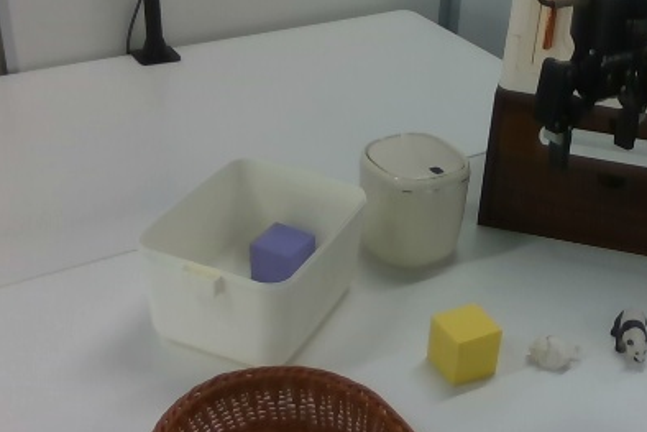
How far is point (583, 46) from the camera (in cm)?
88.7
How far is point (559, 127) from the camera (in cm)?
90.9
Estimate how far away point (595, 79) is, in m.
0.904
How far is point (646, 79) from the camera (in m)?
0.978
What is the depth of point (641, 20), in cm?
86.8
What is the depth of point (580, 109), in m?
0.904
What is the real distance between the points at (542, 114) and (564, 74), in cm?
4.5
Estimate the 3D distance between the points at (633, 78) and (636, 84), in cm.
1.3
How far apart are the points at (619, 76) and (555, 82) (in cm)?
7.7
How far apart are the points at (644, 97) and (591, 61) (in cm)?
9.3
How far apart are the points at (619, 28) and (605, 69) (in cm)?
4.7
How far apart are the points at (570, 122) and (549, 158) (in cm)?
4.4
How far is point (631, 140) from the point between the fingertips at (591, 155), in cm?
4.5
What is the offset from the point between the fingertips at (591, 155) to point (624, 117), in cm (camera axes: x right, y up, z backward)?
3.4, 3.8, -1.1
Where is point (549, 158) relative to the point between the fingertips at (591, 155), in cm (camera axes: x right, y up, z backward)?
-4.5, -0.6, 3.1
